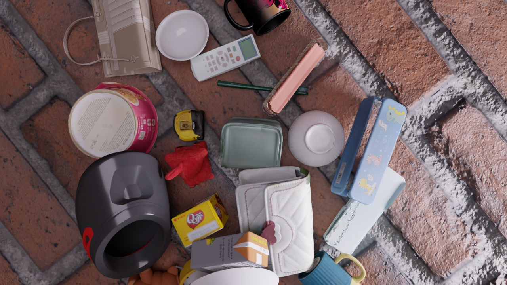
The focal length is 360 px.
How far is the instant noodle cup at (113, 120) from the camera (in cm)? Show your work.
Opposite edges: (68, 120), (158, 120)
Real size ≈ 18.4 cm
Apparent size = 158 - 68 = 90 px
Depth = focal length * real size / apparent size = 360 * 18.4 / 90 = 73.6 cm
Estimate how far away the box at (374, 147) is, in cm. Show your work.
Opposite edges: (388, 98), (351, 199)
Real size ≈ 21.4 cm
Apparent size = sqrt((388 - 351)^2 + (199 - 98)^2) = 108 px
Depth = focal length * real size / apparent size = 360 * 21.4 / 108 = 71.3 cm
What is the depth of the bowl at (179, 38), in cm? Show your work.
Opposite edges: (155, 35), (209, 35)
Real size ≈ 10.9 cm
Apparent size = 209 - 155 = 54 px
Depth = focal length * real size / apparent size = 360 * 10.9 / 54 = 72.7 cm
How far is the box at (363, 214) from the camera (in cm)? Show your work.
Opposite edges: (394, 171), (333, 247)
Real size ≈ 20.1 cm
Apparent size = sqrt((394 - 333)^2 + (247 - 171)^2) = 97 px
Depth = focal length * real size / apparent size = 360 * 20.1 / 97 = 74.6 cm
